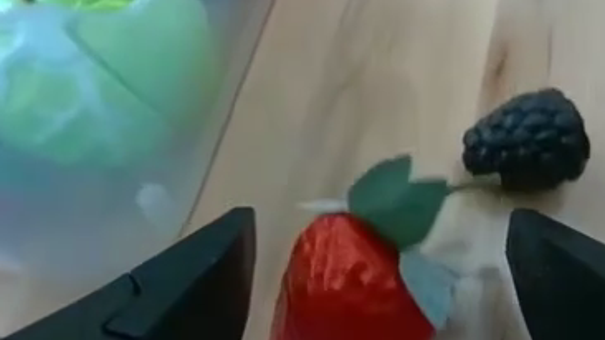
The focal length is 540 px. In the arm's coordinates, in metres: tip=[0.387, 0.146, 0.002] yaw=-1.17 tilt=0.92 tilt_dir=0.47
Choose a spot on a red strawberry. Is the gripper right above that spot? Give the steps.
Red strawberry: pixel (344, 294)
Going straight down, the gripper lands at: (394, 237)
Error right in the picture ≈ -0.009 m
Error up in the picture ≈ -0.016 m
Picture right, in the arm's axes = (cos(yaw), sin(yaw)) = (cos(-1.17), sin(-1.17)) = (0.390, -0.921)
Picture up, in the arm's axes = (-sin(yaw), cos(yaw)) = (0.921, 0.390)
Move = error right · picture right + error up · picture up = -0.009 · (0.390, -0.921) + (-0.016) · (0.921, 0.390) = (-0.018, 0.002) m
Goal = tip + move = (0.387, 0.146) + (-0.018, 0.002) = (0.369, 0.148) m
Length of the move = √((-0.018)² + 0.002²) = 0.018 m
Lined up (within 0.02 m)? 0.018 < 0.02, so yes
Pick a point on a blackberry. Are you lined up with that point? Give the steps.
Blackberry: pixel (524, 139)
Going straight down, the gripper lands at: (394, 237)
Error right in the picture ≈ 0.029 m
Error up in the picture ≈ 0.019 m
Picture right, in the arm's axes = (cos(yaw), sin(yaw)) = (cos(-1.17), sin(-1.17)) = (0.390, -0.921)
Picture up, in the arm's axes = (-sin(yaw), cos(yaw)) = (0.921, 0.390)
Move = error right · picture right + error up · picture up = 0.029 · (0.390, -0.921) + 0.019 · (0.921, 0.390) = (0.029, -0.019) m
Goal = tip + move = (0.387, 0.146) + (0.029, -0.019) = (0.416, 0.127) m
Length of the move = √(0.029² + (-0.019)²) = 0.035 m
Lined up (within 0.02 m)? 0.035 ≥ 0.02, so no
